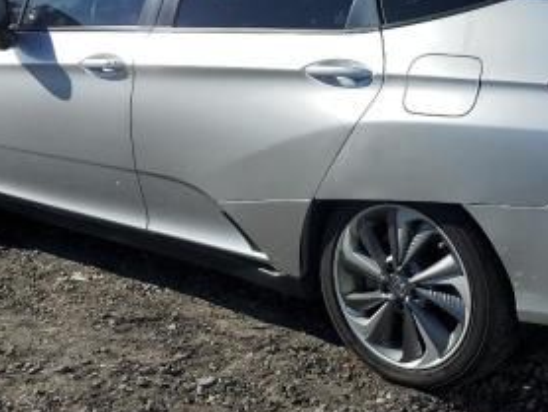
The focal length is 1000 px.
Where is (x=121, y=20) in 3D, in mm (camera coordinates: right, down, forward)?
(-612, -748, 4080)

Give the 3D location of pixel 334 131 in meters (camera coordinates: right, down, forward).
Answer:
(0.19, -0.24, 3.23)

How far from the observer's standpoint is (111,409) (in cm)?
341

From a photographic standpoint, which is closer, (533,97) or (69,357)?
(533,97)

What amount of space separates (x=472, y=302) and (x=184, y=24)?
1.56 metres

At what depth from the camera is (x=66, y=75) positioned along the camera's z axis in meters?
4.21

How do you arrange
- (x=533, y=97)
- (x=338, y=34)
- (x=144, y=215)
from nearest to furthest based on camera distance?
(x=533, y=97) → (x=338, y=34) → (x=144, y=215)

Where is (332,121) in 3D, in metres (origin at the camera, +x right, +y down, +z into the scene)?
(0.19, -0.27, 3.23)

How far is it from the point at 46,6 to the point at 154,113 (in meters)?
1.01

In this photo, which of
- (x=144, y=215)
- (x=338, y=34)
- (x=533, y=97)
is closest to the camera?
(x=533, y=97)

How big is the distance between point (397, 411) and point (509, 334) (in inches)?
18.0

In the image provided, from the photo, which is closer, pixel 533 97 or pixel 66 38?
pixel 533 97

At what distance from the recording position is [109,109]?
4009mm

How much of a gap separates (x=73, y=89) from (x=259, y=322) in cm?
121

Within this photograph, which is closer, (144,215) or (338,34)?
(338,34)

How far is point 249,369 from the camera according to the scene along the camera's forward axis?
361 cm

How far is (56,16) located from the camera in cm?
439

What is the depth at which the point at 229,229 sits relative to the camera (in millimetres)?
3698

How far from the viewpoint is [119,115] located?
156 inches

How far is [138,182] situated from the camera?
3962 millimetres

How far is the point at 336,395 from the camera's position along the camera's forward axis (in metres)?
3.39

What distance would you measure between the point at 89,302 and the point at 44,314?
19cm

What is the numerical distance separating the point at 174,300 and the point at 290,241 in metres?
0.95
